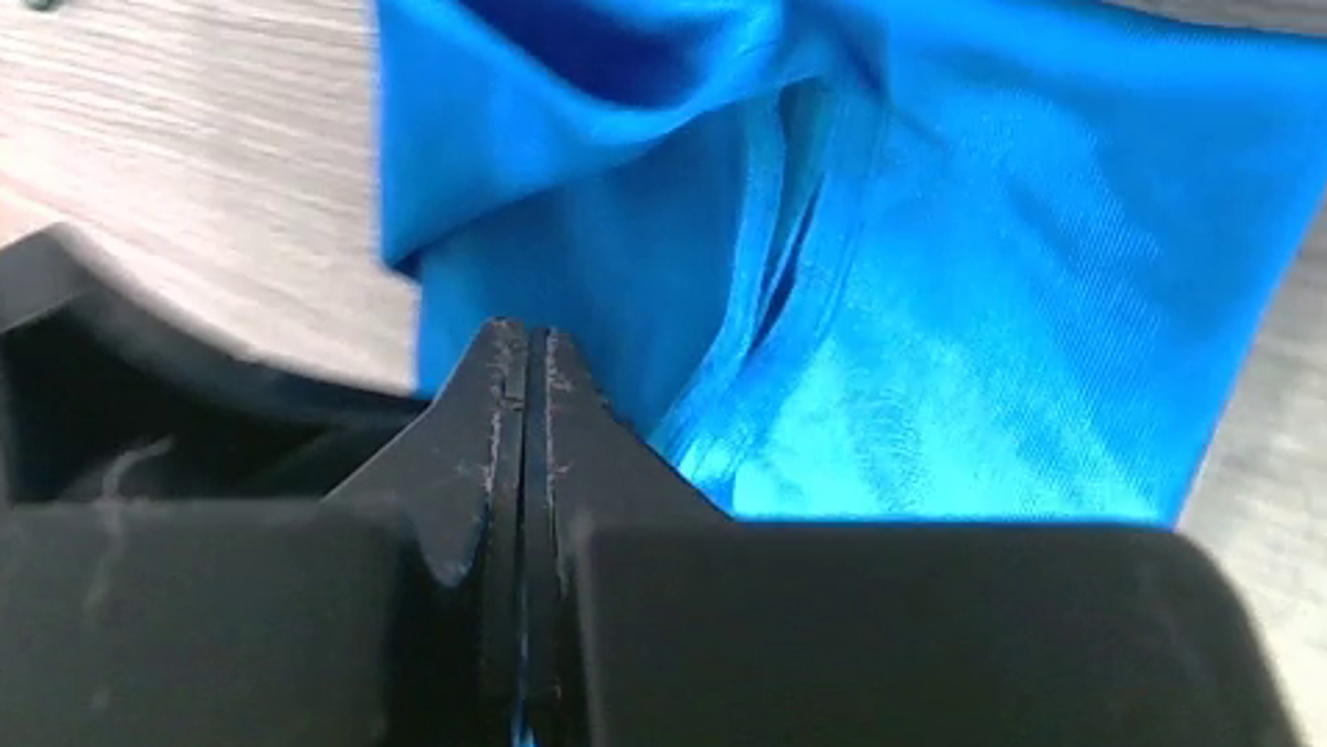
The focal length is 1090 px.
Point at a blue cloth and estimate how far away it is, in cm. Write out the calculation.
Position in the image: (900, 237)
Edges: (381, 127), (1253, 324)
Span in the image = √((1253 - 381)² + (324 - 127)²) = 894 px
True span ≈ 14.1 cm
Depth = focal length · true span / span in the image = 1090 · 14.1 / 894 = 17.2 cm
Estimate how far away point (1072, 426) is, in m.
0.16
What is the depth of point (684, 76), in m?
0.17
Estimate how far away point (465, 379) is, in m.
0.12
